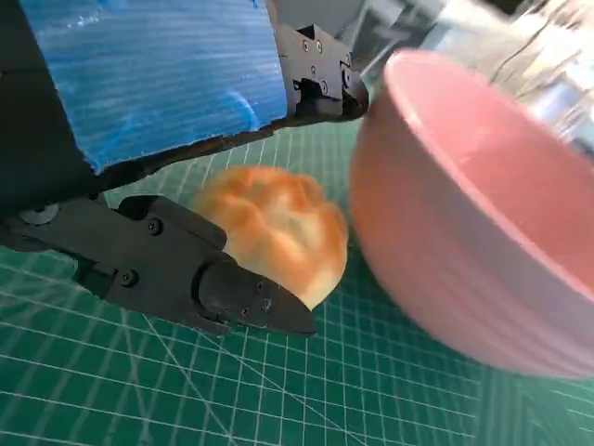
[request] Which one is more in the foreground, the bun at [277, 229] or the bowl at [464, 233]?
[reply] bowl
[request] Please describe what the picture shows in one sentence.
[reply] The picture shows a robotic gripper with two dark fingers above a bread roll, which rests on a gridded mat beside a large bowl.
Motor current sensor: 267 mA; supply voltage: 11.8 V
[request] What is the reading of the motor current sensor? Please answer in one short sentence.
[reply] The motor current sensor reads 267 mA.
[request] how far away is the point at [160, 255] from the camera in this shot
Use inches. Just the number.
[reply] 3.3
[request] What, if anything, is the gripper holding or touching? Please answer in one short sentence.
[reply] The gripper's fingers are open near the item on the mat, and it is not clear whether they are touching anything.
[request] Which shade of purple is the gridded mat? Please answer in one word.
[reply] Green
